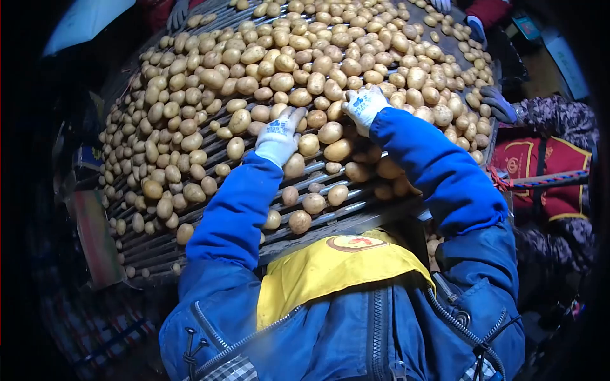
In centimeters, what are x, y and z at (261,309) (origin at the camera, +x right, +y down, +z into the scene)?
(-4.8, 12.4, 17.4)

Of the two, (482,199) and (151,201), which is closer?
(482,199)

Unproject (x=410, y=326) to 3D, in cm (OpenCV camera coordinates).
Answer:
(8.1, 10.7, 11.1)

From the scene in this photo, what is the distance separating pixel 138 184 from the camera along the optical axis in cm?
49.8

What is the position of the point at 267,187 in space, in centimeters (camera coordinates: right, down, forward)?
(-7.1, -0.6, 34.3)

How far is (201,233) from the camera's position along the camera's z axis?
0.894 feet

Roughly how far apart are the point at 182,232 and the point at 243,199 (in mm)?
300

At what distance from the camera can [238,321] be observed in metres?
0.151

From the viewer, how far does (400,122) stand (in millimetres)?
271

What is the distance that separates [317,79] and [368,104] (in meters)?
0.151

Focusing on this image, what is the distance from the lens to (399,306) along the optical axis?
12.9cm

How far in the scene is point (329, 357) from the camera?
103 mm

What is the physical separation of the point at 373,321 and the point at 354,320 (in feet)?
0.057

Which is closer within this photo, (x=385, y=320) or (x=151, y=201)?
(x=385, y=320)

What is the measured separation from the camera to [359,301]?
14.4cm

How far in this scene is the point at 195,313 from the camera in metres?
0.139

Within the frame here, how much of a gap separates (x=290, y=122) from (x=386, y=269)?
325 millimetres

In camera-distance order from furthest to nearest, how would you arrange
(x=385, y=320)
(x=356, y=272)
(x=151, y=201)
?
(x=151, y=201) → (x=356, y=272) → (x=385, y=320)

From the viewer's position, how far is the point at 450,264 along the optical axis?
18.4 cm

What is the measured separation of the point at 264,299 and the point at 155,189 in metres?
0.469

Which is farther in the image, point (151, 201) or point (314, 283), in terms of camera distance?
point (151, 201)

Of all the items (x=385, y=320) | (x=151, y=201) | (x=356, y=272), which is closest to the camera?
(x=385, y=320)

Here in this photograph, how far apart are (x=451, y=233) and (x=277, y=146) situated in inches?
13.10
